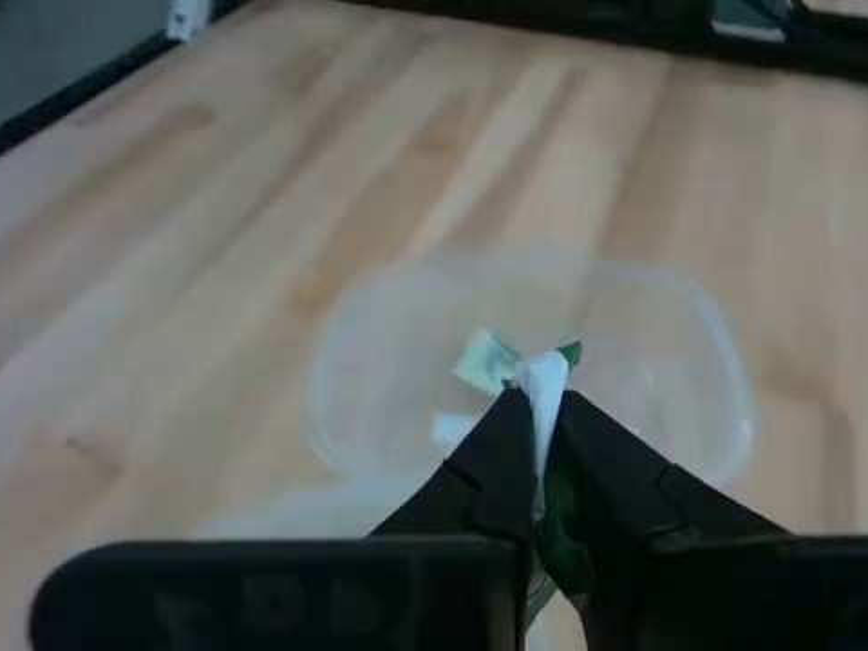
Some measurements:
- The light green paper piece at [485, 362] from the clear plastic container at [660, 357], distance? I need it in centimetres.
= 7.8
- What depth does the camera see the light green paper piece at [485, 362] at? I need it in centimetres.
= 25.9
